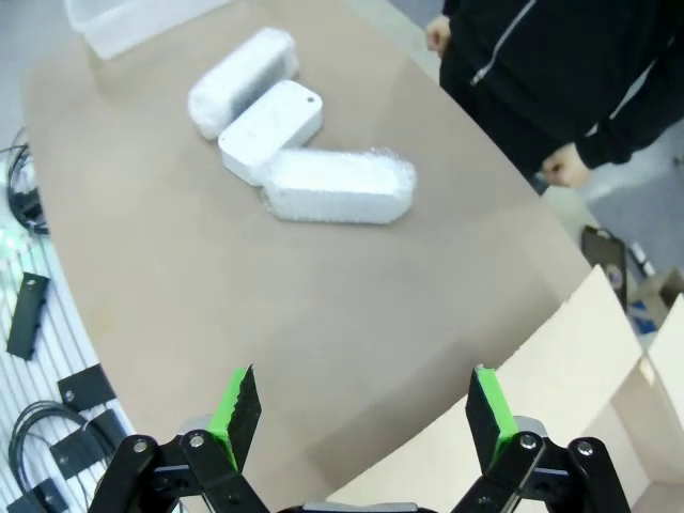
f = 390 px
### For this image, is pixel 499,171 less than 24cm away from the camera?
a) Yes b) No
b) No

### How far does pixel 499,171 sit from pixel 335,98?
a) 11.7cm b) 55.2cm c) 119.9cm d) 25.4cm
d) 25.4cm

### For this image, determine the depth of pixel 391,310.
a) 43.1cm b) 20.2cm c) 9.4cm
a) 43.1cm

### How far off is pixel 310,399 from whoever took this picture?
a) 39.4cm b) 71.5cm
a) 39.4cm

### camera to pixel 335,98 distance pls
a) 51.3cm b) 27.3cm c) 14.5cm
a) 51.3cm

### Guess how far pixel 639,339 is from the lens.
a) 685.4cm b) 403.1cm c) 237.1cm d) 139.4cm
d) 139.4cm

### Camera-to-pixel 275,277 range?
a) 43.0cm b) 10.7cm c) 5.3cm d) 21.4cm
a) 43.0cm

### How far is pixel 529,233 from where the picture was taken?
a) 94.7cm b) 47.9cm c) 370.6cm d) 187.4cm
b) 47.9cm

